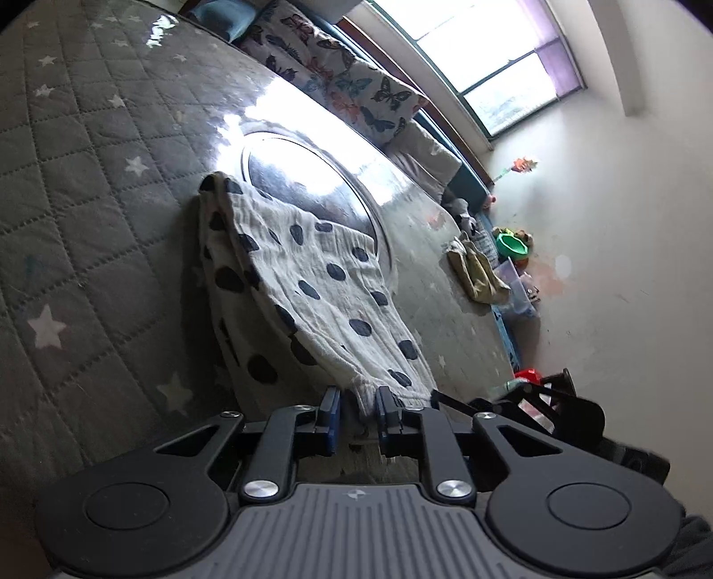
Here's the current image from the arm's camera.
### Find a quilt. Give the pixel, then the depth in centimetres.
column 89, row 178, 17cm

